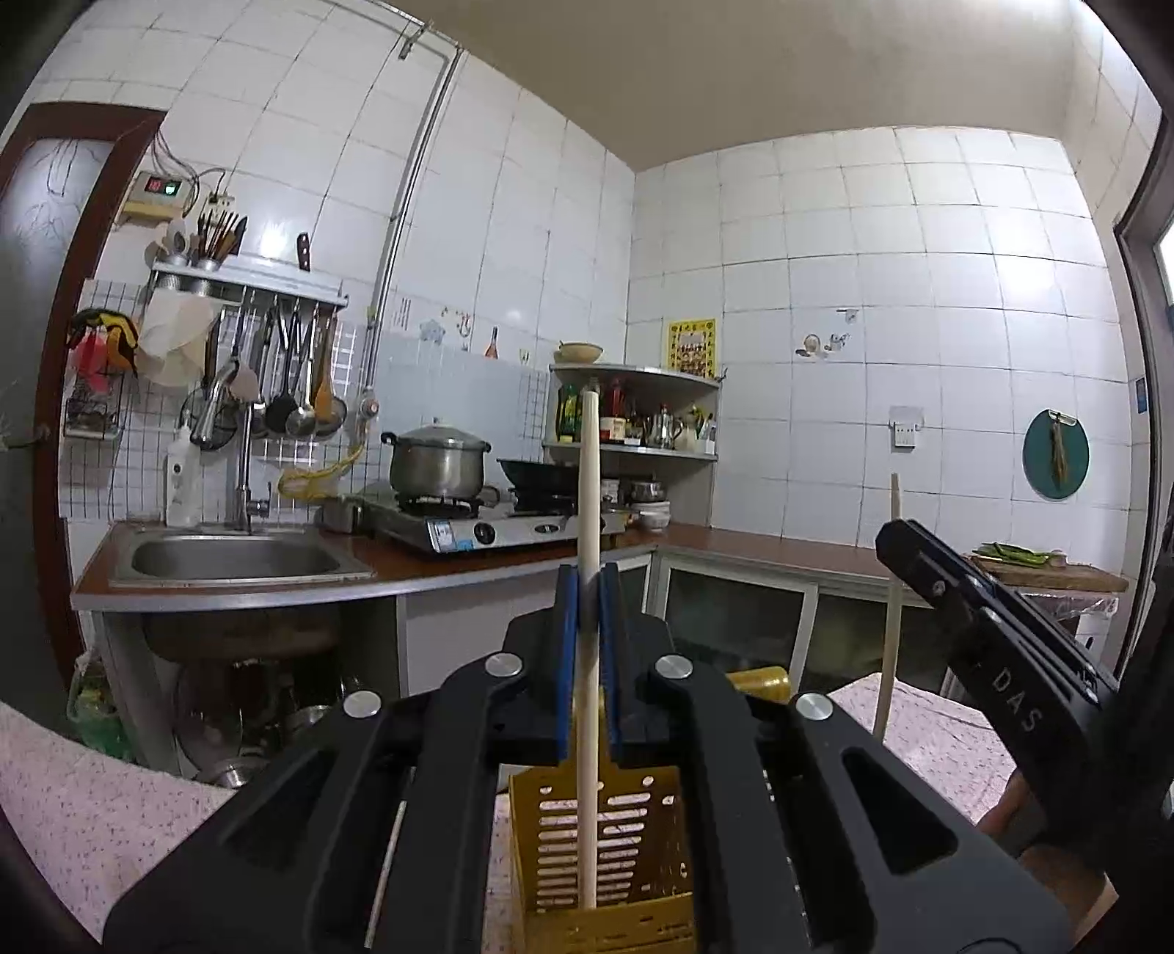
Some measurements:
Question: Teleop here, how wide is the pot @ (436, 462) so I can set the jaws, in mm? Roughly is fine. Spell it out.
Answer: two hundred twenty-nine millimetres

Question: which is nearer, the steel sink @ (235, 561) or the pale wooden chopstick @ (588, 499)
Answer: the pale wooden chopstick

